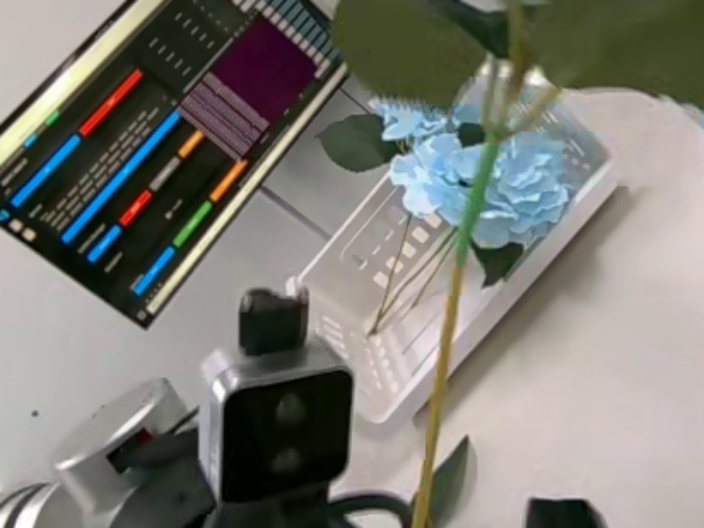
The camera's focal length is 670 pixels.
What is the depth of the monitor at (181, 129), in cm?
186.5
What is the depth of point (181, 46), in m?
1.95
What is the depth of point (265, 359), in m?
0.20
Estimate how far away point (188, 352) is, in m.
2.62
